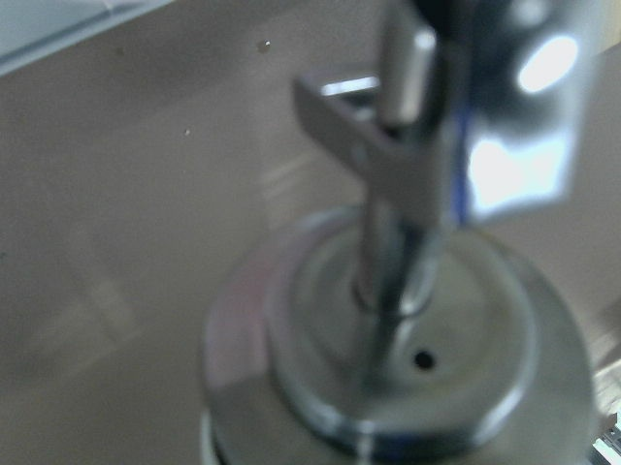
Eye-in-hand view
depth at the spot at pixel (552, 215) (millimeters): 381
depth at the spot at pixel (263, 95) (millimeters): 209
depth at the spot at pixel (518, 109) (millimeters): 77
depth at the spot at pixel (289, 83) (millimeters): 211
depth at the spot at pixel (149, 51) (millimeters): 178
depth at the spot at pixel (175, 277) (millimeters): 244
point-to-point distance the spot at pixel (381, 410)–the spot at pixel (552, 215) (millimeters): 341
